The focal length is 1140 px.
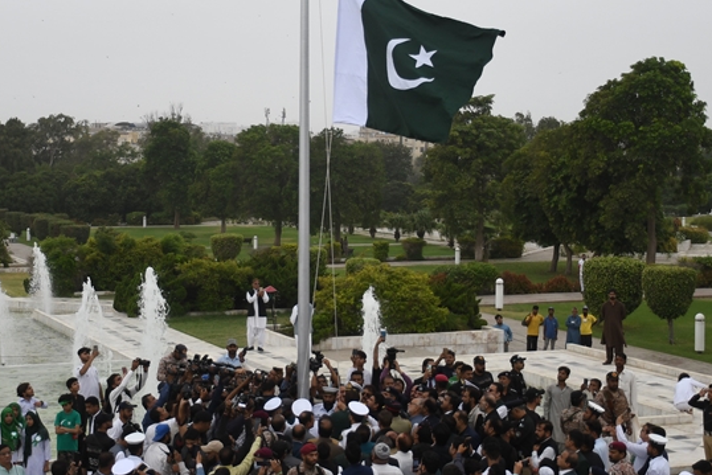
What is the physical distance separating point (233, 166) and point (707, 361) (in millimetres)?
35524

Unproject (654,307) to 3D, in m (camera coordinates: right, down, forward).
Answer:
(6.28, 1.47, 24.27)

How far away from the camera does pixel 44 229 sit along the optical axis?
61551 mm

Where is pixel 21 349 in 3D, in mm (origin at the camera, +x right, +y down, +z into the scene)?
(-7222, 2429, 24571)

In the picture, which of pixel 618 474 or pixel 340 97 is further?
pixel 340 97

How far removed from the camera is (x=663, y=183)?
121ft

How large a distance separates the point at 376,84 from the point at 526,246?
47886 millimetres

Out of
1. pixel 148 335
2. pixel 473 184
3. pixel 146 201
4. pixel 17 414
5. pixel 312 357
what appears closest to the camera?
pixel 17 414

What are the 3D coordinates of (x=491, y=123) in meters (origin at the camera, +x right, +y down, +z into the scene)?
(5.47, -4.60, 46.08)

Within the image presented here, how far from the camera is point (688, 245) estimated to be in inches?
2320

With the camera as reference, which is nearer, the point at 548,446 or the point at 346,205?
the point at 548,446

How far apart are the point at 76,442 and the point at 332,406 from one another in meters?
2.42

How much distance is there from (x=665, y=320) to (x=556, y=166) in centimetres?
1204

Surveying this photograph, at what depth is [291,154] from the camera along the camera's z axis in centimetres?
5252

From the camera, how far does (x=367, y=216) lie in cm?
5331

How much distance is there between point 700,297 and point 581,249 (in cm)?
632

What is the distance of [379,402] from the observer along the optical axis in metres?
10.9

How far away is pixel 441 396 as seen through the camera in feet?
34.8

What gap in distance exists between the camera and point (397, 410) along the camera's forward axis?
10.7 m

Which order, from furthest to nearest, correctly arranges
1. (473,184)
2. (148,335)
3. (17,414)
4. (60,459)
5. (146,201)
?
(146,201) → (473,184) → (148,335) → (17,414) → (60,459)

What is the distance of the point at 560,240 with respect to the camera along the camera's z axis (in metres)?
39.5

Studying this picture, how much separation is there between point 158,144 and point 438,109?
191 ft
